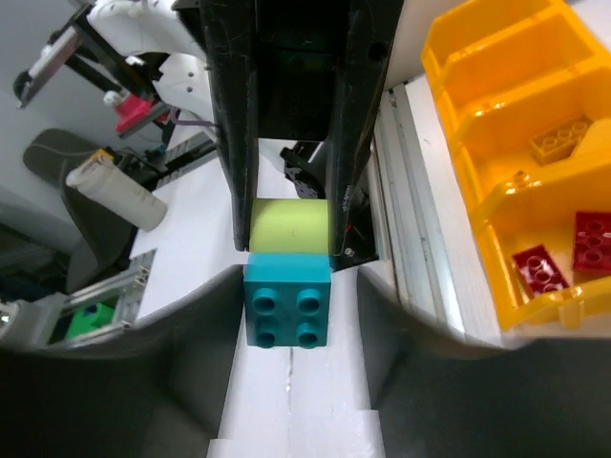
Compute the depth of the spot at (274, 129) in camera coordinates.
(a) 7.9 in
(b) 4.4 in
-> (a) 7.9 in
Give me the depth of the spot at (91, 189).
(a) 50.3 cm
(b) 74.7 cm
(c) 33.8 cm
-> (b) 74.7 cm
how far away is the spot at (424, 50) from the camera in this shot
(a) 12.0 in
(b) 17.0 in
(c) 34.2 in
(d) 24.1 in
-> (d) 24.1 in
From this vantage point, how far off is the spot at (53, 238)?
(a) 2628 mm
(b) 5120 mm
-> (a) 2628 mm
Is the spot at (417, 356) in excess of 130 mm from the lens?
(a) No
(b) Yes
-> (a) No
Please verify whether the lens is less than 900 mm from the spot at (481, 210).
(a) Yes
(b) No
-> (a) Yes
